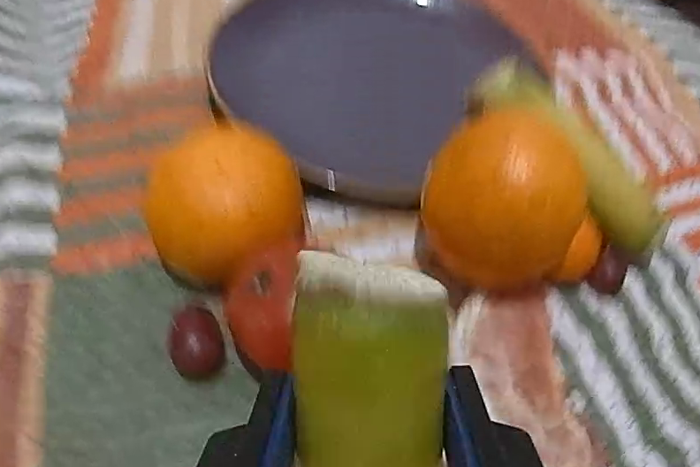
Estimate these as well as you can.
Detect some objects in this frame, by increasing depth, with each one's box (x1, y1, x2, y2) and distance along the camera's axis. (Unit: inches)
1. red tomato: [224, 241, 301, 371], 6.8 in
2. dark red grape: [167, 304, 226, 379], 7.2 in
3. dark red grape: [585, 245, 629, 295], 8.9 in
4. pale green vegetable: [470, 58, 667, 258], 9.0 in

